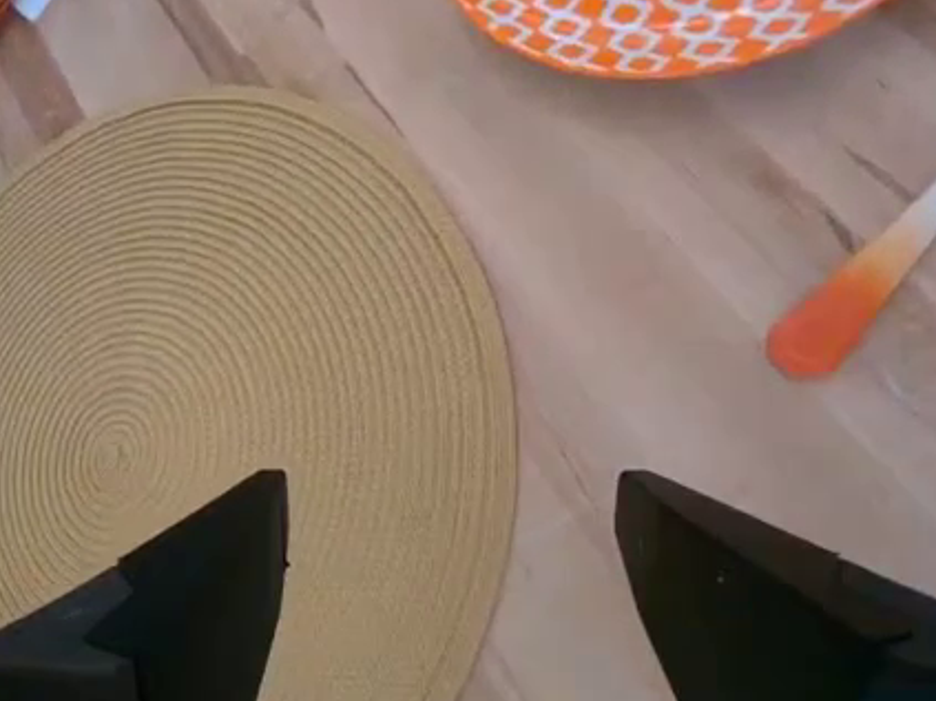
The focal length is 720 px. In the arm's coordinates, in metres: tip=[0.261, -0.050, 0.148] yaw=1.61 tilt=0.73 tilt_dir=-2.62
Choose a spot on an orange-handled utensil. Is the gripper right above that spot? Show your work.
Orange-handled utensil: at (930, 204)
Going straight down, the gripper lands at: (599, 548)
Error right in the picture ≈ 0.112 m
Error up in the picture ≈ 0.105 m
Picture right, in the arm's axes = (cos(yaw), sin(yaw)) = (cos(1.61), sin(1.61)) = (-0.039, 0.999)
Picture up, in the arm's axes = (-sin(yaw), cos(yaw)) = (-0.999, -0.039)
Move = error right · picture right + error up · picture up = 0.112 · (-0.039, 0.999) + 0.105 · (-0.999, -0.039) = (-0.109, 0.108) m
Goal = tip + move = (0.261, -0.050) + (-0.109, 0.108) = (0.152, 0.058) m
Length of the move = √((-0.109)² + 0.108²) = 0.153 m
Lined up (within 0.02 m)? 0.153 ≥ 0.02, so no
